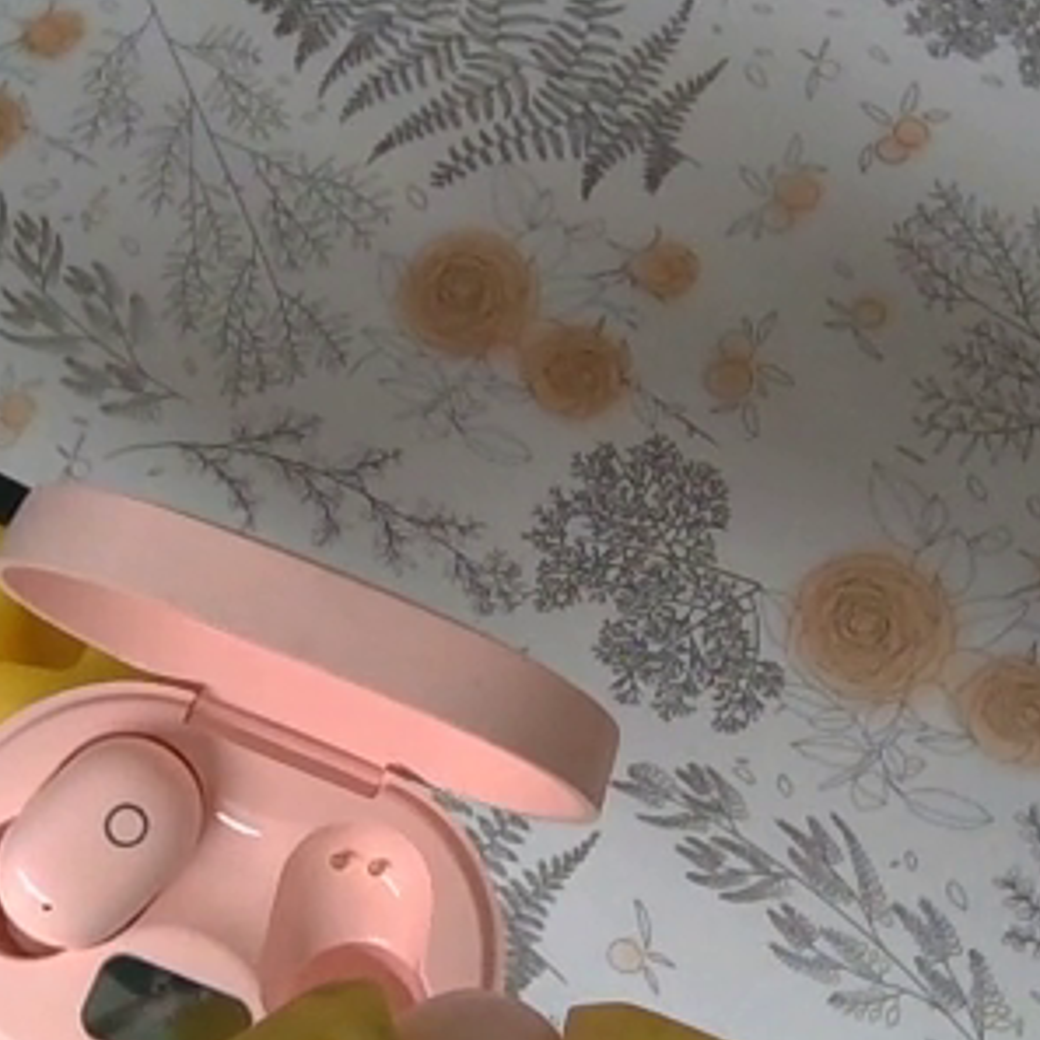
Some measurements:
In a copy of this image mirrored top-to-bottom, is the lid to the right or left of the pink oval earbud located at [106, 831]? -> right
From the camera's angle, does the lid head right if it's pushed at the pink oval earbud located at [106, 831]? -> no
